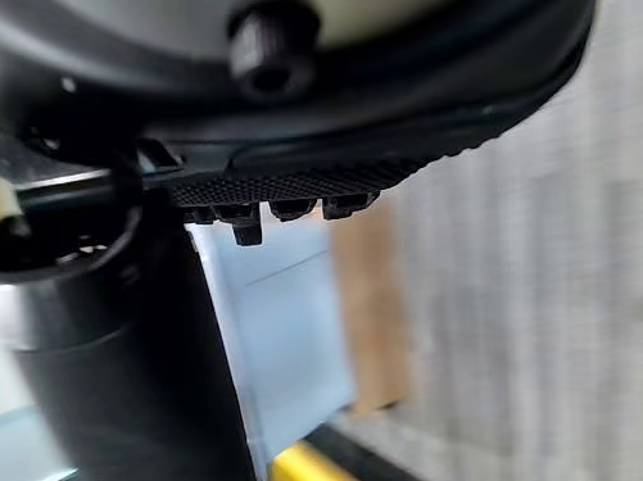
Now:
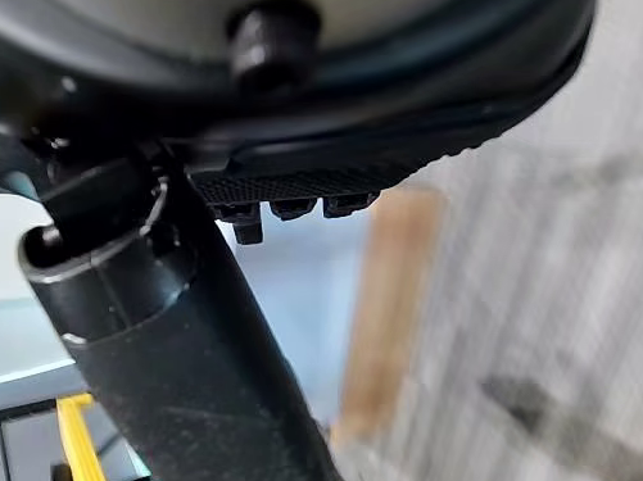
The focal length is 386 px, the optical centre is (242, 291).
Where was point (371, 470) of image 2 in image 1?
[415, 445]
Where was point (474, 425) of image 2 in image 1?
[469, 374]
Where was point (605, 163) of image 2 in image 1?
hidden
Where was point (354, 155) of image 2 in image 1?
on the gripper
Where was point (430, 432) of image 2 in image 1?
[443, 394]
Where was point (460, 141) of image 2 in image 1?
on the gripper
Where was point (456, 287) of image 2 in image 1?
[417, 267]
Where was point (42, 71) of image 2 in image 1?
on the gripper
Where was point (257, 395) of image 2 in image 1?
on the gripper
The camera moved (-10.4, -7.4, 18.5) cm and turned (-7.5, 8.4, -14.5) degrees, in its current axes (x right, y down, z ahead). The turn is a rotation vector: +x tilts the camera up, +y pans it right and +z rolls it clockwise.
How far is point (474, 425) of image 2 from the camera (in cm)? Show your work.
In image 1: (469, 374)
Lens distortion: small
Corrected for the turn = (469, 374) rotated by (7.5, -8.4, 14.5) degrees = (375, 361)
Disparity in x = 375 - 474 = -99 px
Pixels from centre = 375 - 242 = 133 px
Depth = (focal length × move right - pixels from centre × move ahead) / disparity = (386 × (-10.4) - 133 × 18.5) / (-99) = (-4014.4 - 2460.5) / (-99) = -6474.9 / (-99) = 65.4 cm
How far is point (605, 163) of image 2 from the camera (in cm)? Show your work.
In image 1: hidden, so can't triangulate
Depth ≈ 46.3 cm
